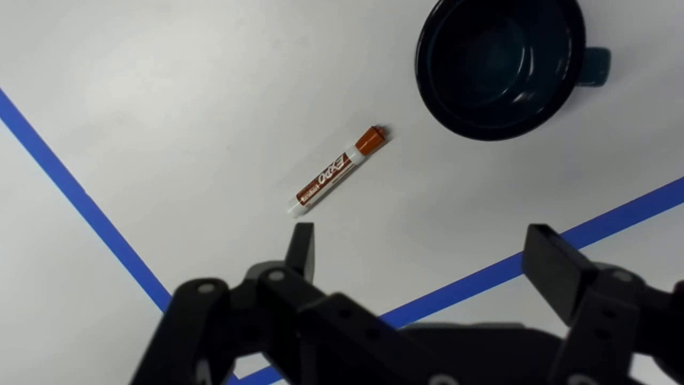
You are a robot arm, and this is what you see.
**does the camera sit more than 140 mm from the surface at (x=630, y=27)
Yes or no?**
yes

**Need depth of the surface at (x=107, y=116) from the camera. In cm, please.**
37.8 cm

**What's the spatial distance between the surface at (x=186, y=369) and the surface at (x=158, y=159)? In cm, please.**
34.9 cm

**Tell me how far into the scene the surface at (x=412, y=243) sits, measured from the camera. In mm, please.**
389 mm

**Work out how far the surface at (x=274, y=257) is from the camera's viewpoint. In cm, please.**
41.2 cm

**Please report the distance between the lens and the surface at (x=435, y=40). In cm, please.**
24.0 cm

